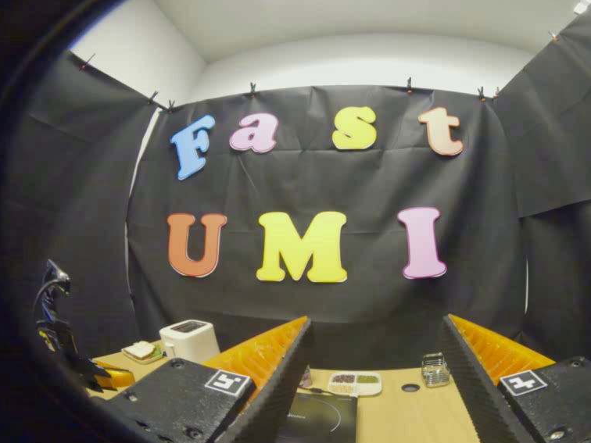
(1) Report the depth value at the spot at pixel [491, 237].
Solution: That's 762 mm.
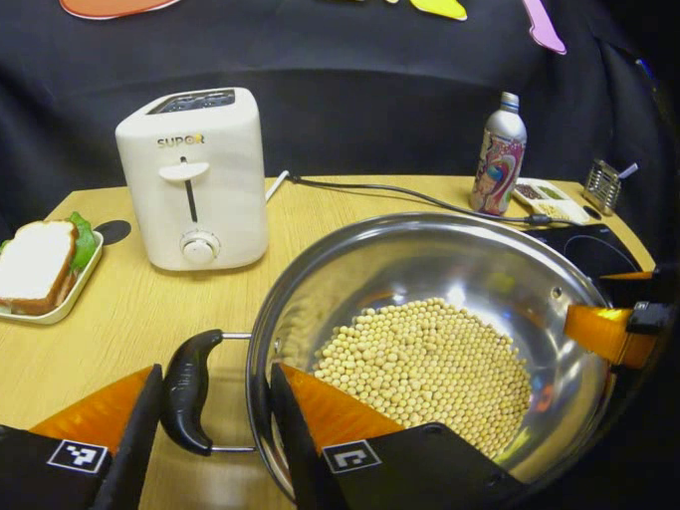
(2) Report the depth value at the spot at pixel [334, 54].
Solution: That's 449 mm.
